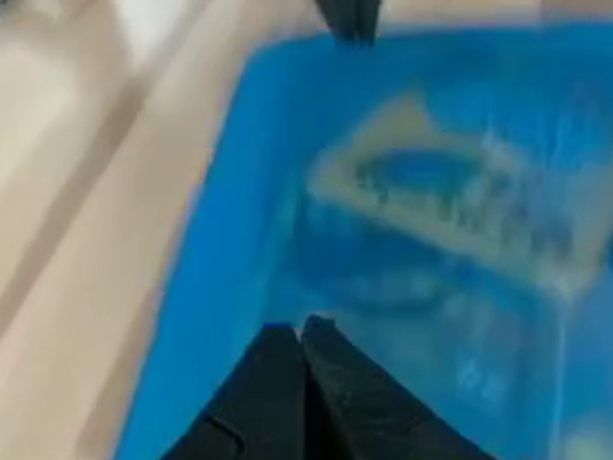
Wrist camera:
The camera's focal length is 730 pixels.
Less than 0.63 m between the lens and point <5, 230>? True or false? true
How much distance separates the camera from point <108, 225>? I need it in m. 0.277
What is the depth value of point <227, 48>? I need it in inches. 15.0
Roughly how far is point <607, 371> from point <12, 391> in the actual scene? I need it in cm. 17.0
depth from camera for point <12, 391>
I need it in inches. 8.6
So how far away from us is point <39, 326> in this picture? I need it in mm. 239
